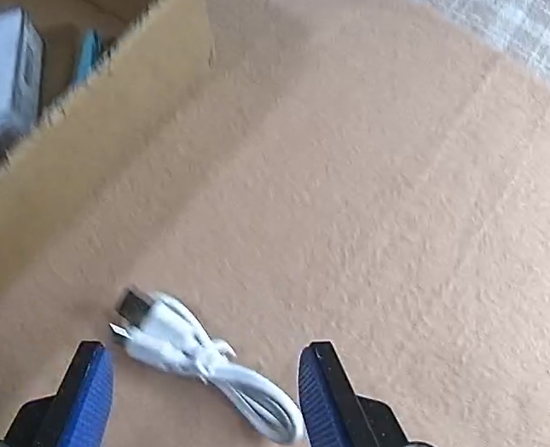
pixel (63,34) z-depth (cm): 23.5
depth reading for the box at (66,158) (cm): 16.7
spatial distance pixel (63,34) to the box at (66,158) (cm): 10.5
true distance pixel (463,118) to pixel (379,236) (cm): 6.9
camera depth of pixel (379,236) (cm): 20.2
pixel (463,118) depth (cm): 22.0
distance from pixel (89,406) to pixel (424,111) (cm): 18.4
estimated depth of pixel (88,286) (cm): 19.7
